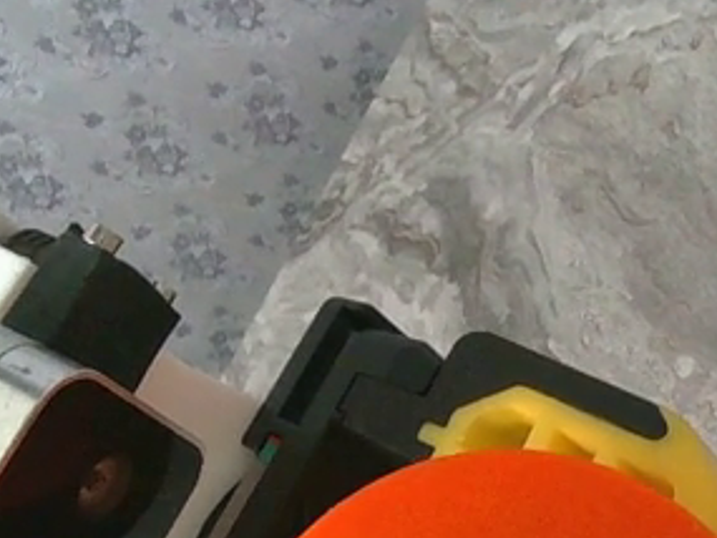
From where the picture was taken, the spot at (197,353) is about 79.7 cm away.
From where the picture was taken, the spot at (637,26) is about 52.6 cm away.
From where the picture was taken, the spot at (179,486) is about 14.9 cm away.
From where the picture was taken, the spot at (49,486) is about 12.5 cm away.
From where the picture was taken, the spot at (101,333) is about 14.2 cm away.
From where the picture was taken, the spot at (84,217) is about 72.6 cm away.
